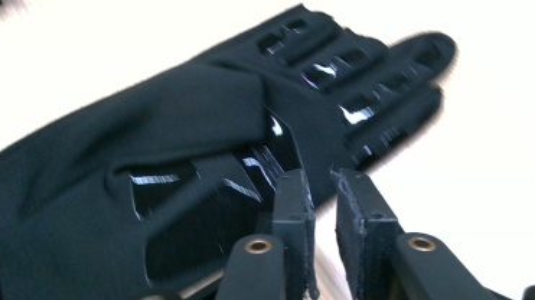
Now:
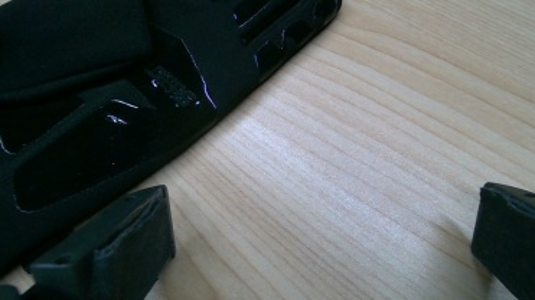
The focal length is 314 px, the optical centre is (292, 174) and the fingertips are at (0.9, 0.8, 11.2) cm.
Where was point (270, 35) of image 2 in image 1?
[369, 139]
